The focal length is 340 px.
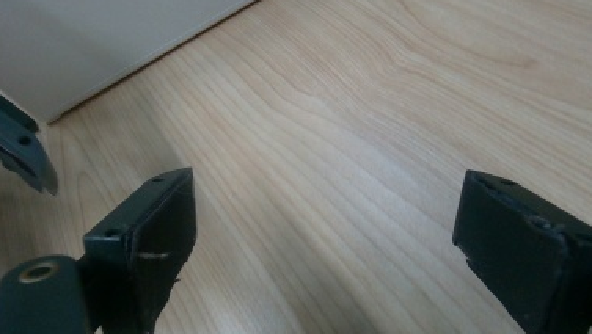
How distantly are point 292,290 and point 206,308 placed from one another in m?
0.037

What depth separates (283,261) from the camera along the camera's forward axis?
14.4cm

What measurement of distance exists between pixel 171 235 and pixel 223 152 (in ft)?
0.338

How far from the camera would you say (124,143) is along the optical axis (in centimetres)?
19.9

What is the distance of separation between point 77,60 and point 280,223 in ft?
0.539

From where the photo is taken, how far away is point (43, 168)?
107 mm

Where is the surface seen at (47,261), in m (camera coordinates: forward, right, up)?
(0.063, -0.047, -0.018)

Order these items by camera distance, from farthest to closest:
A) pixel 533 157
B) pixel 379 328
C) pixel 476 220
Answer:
pixel 533 157
pixel 379 328
pixel 476 220

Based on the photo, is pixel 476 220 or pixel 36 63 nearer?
pixel 476 220

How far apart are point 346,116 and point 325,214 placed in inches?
2.22

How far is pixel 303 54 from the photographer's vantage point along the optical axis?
0.700 feet

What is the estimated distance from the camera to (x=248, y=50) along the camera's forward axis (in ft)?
0.736

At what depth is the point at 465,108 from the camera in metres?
0.170

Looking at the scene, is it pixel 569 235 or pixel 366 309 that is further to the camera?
pixel 366 309

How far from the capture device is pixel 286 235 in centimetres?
15.0

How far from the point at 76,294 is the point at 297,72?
17.3cm

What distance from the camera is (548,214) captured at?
7.1 cm

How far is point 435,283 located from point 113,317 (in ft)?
0.357

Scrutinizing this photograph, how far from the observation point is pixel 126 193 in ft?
0.587

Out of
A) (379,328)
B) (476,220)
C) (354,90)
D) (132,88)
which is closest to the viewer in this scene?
(476,220)

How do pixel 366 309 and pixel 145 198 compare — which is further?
pixel 366 309

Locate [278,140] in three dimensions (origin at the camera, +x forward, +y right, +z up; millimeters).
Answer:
(180, -9, 14)

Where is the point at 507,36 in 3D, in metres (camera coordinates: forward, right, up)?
(0.191, 0.117, 0.072)
